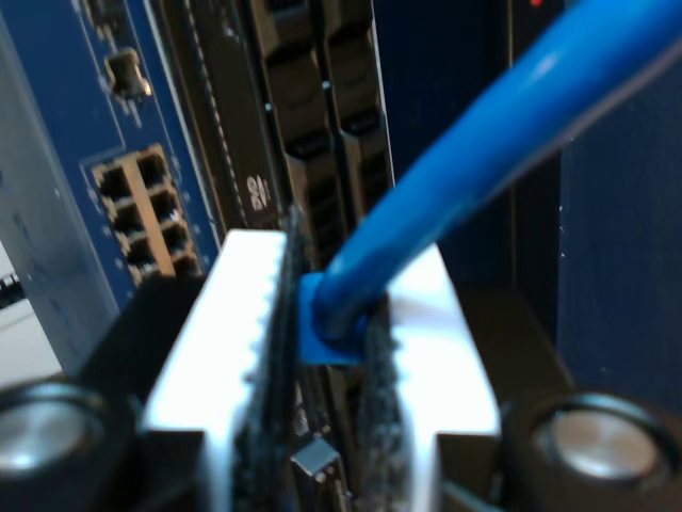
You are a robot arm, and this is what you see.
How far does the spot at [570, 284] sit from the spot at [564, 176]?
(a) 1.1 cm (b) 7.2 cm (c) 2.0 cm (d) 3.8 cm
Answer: (b) 7.2 cm
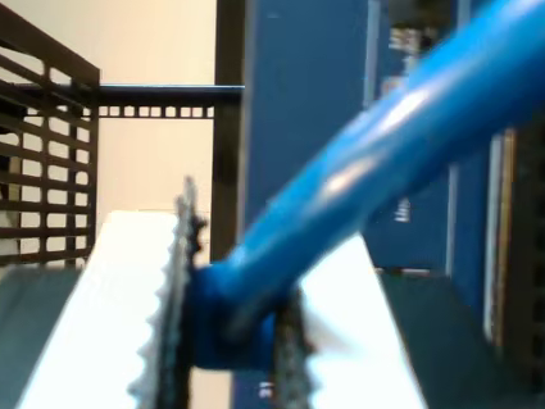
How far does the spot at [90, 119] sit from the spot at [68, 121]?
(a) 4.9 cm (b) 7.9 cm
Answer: (a) 4.9 cm
